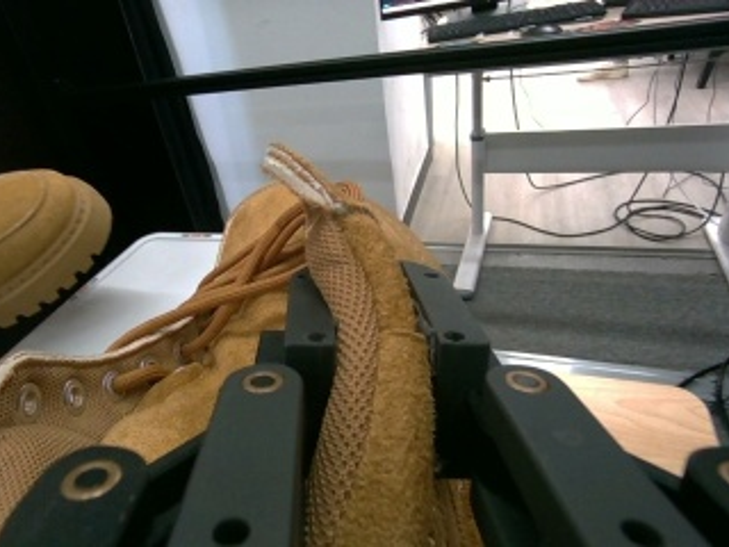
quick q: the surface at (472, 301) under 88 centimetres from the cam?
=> Nope.
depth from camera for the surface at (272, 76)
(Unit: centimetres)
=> Somewhere near 104.2 centimetres.
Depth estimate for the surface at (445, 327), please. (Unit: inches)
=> Somewhere near 3.3 inches.
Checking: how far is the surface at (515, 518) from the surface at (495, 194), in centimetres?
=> approx 212.0 centimetres
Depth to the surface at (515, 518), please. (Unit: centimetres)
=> Estimated at 6.8 centimetres.
